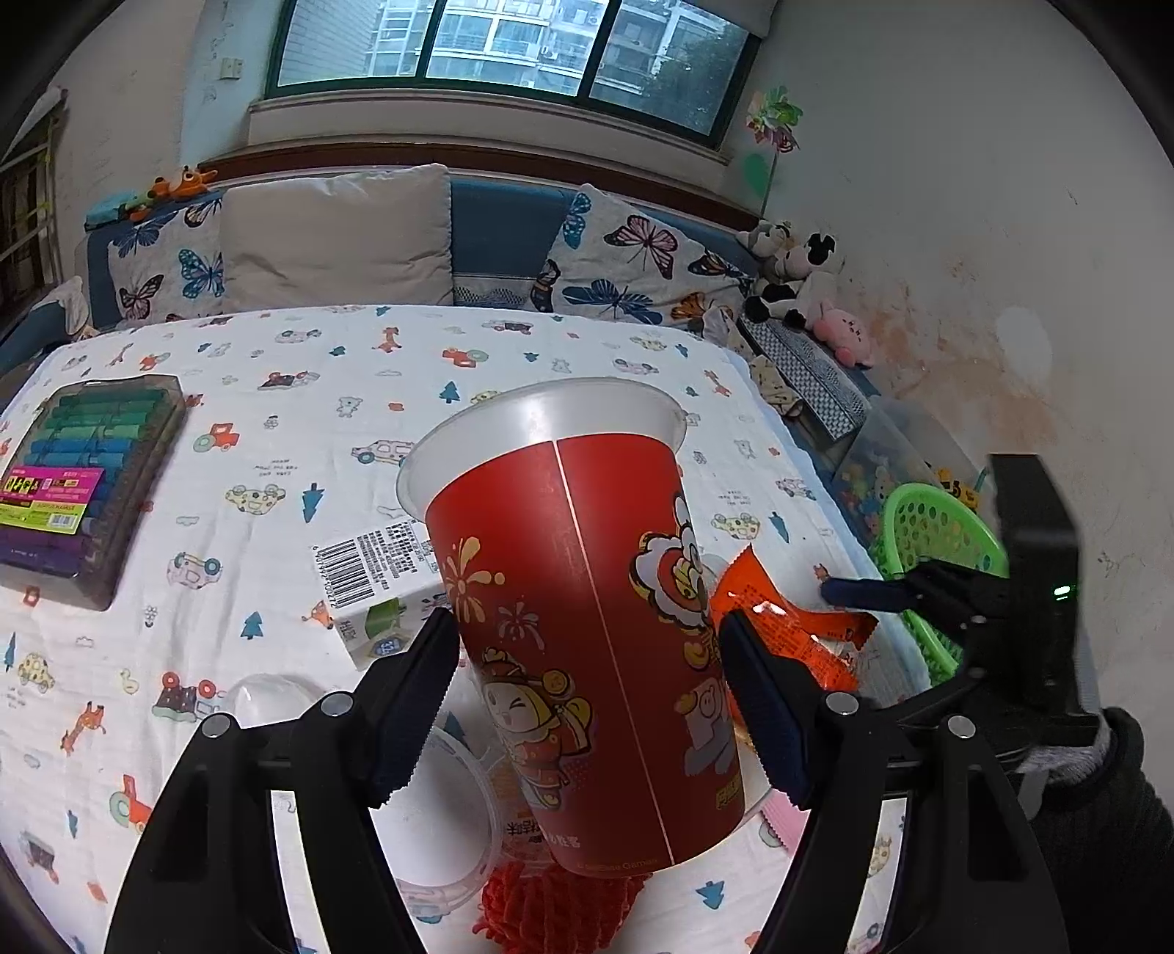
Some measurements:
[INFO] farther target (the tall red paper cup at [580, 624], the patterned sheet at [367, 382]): patterned sheet
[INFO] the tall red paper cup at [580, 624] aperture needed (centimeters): 5.9
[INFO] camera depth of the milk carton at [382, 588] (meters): 0.177
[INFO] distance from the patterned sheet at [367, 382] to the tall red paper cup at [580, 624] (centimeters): 35.4
